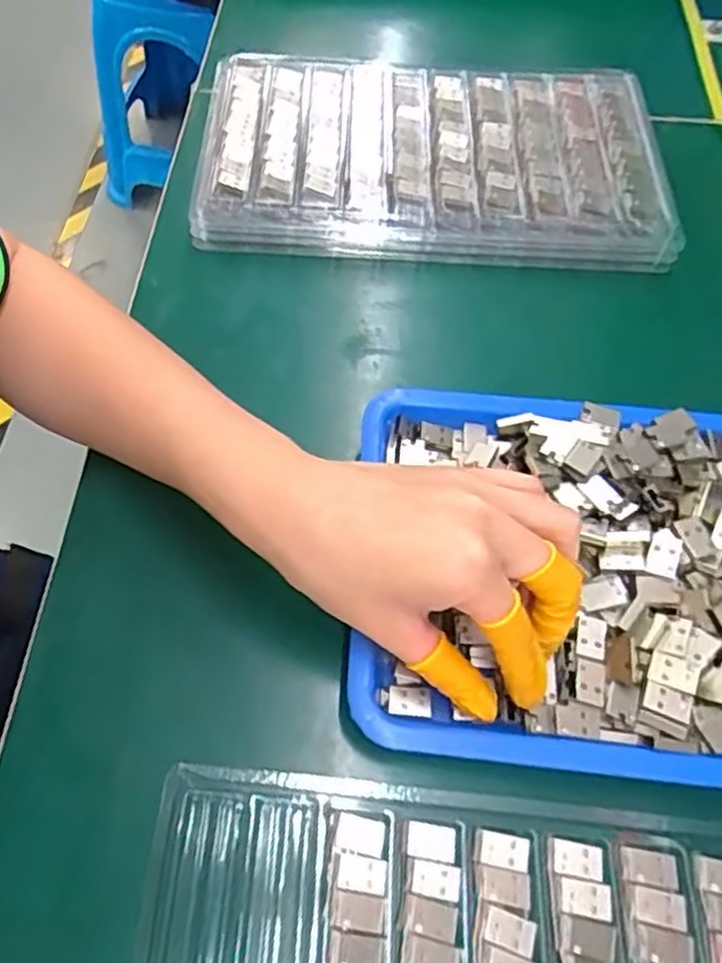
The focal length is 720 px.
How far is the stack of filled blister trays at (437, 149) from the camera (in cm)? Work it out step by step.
Edges: (199, 152), (666, 174)
Actual size ≈ 31.4 cm
Size in pixels = √((666 - 199)² + (174 - 152)²) = 468 px
Distance = focal length · actual size / size in pixels = 720 · 31.4 / 468 = 48.3 cm
